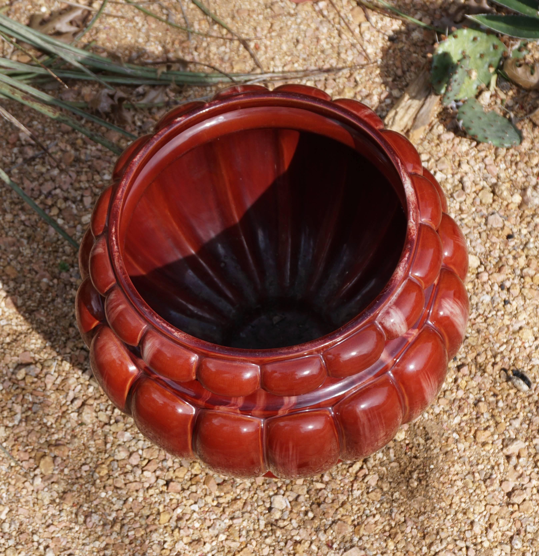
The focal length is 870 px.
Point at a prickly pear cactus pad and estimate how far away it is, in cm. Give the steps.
Pixel: (477, 63)
Opposite edges: (432, 83), (499, 39)
Apparent span = √((499 − 432)² + (83 − 39)²) = 80 px
Actual span ≈ 8.3 cm
Distance = focal length × actual span ÷ apparent span = 870 × 8.3 ÷ 80 = 90.3 cm
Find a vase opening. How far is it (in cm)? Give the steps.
Pixel: (264, 235)
Opposite edges: (122, 255), (406, 219)
Apparent span = √((406 − 122)² + (255 − 219)²) = 286 px
Actual span ≈ 24.8 cm
Distance = focal length × actual span ÷ apparent span = 870 × 24.8 ÷ 286 = 75.4 cm
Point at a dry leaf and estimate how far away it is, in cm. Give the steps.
Pixel: (60, 23)
Opposite edges: (29, 26), (89, 13)
Apparent span = √((89 − 29)² + (26 − 13)²) = 61 px
Actual span ≈ 6.6 cm
Distance = focal length × actual span ÷ apparent span = 870 × 6.6 ÷ 61 = 94.1 cm
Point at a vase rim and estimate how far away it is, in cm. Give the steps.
Pixel: (243, 110)
Opposite edges: (110, 241), (414, 188)
Apparent span = √((414 − 110)² + (241 − 188)²) = 309 px
Actual span ≈ 22.0 cm
Distance = focal length × actual span ÷ apparent span = 870 × 22.0 ÷ 309 = 61.9 cm
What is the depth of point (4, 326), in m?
0.83
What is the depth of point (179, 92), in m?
0.92
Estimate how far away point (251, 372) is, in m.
0.58
